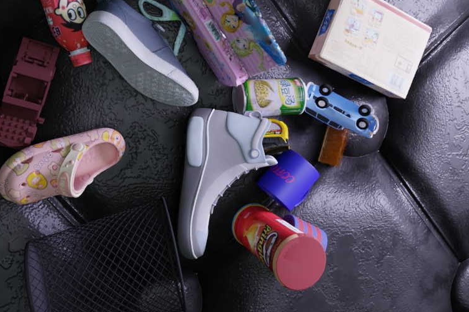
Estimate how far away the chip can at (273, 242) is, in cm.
96.1
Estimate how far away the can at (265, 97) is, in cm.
102.0
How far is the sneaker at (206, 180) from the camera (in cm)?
96.6
